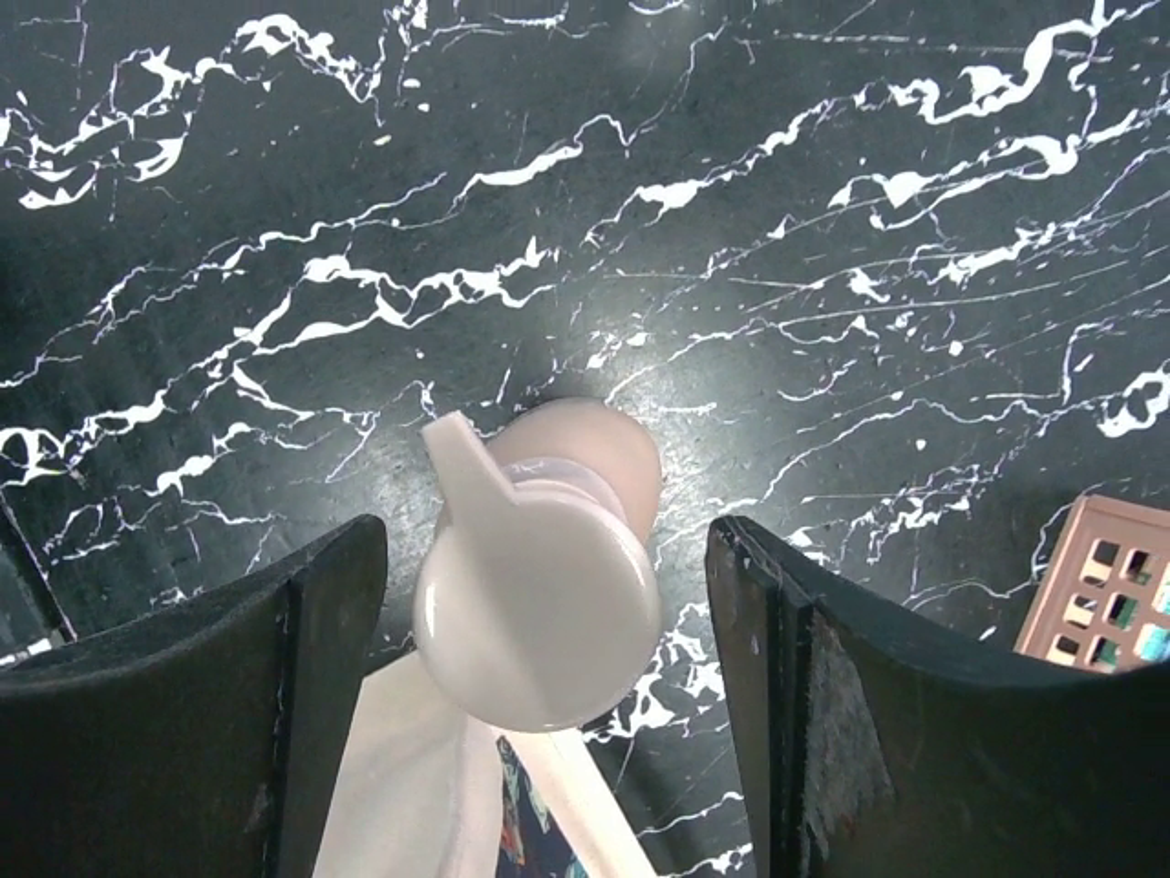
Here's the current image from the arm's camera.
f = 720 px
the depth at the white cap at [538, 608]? 13.6 cm
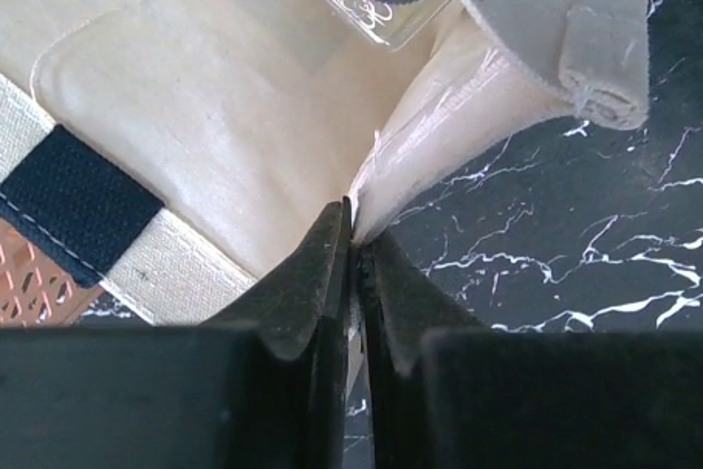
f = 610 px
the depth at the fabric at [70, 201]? 16.8 cm
